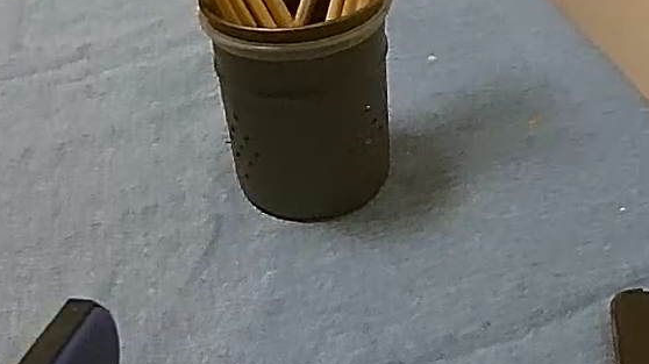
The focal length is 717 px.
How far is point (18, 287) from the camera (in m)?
0.282
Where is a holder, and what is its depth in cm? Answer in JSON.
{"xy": [308, 114], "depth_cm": 28.8}
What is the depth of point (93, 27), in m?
0.481
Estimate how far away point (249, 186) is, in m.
0.324
